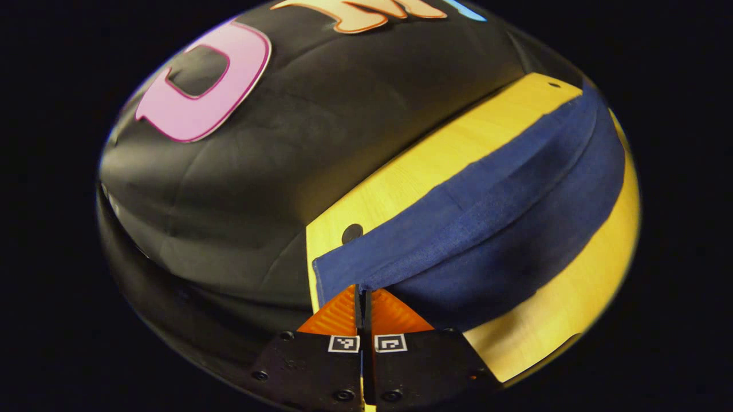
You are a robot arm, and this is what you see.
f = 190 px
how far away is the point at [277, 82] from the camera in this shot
20.4 centimetres
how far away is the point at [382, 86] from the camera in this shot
27.4 centimetres
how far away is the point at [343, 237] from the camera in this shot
38.3 centimetres
